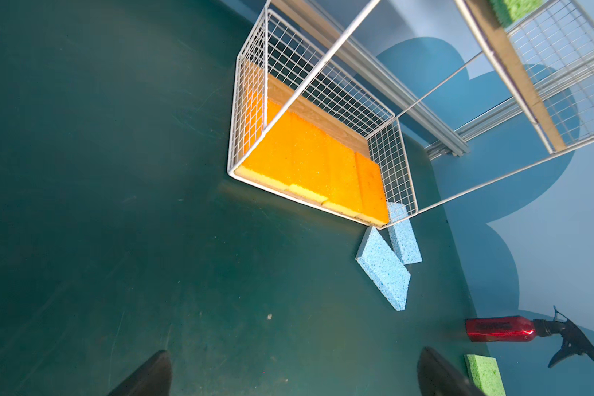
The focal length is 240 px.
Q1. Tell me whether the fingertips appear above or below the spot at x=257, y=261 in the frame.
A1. Below.

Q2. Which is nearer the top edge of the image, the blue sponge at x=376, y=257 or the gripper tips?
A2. The blue sponge at x=376, y=257.

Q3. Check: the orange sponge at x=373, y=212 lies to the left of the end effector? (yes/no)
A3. No.

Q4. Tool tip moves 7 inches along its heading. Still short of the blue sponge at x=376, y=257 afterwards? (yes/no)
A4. Yes.

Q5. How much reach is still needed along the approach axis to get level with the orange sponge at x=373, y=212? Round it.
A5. 29 centimeters.

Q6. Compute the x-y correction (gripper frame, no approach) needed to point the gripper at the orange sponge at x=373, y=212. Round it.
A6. 13 centimeters right and 8 centimeters down.

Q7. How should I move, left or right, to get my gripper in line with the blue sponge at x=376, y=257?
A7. Right.

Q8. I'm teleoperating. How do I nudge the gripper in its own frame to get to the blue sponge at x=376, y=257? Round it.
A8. 13 centimeters right, 14 centimeters down and 26 centimeters forward.

